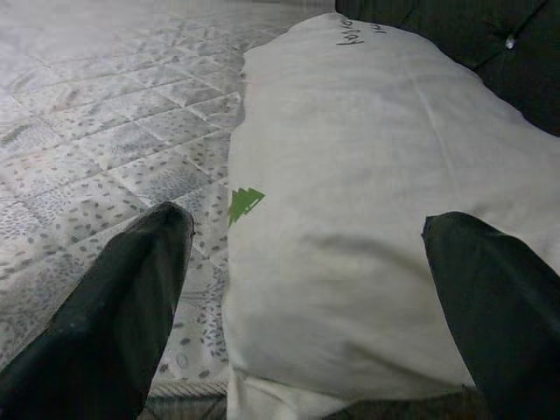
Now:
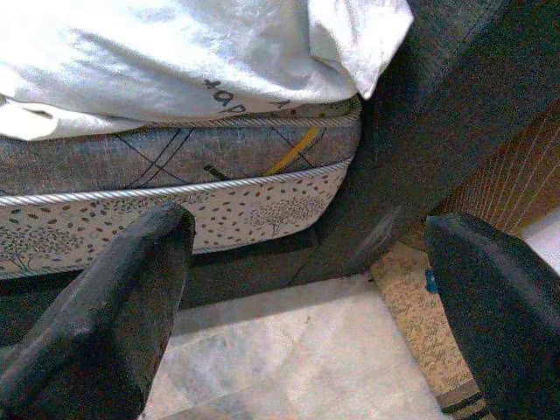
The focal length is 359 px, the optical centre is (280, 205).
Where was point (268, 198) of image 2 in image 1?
out of view
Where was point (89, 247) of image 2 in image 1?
out of view
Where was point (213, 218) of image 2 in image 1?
out of view
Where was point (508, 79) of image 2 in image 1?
out of view
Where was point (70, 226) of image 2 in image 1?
out of view
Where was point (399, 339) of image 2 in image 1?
out of view
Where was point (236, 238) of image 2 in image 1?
out of view
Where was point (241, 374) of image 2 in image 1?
out of view
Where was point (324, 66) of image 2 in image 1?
out of view
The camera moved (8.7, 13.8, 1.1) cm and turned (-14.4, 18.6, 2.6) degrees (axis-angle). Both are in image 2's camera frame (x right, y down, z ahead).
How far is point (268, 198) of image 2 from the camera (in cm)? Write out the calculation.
Same point in image 1: out of view, so can't triangulate
Estimated depth ≈ 42.6 cm
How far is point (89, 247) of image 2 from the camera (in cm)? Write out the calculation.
Same point in image 1: out of view, so can't triangulate
Estimated depth ≈ 38.6 cm
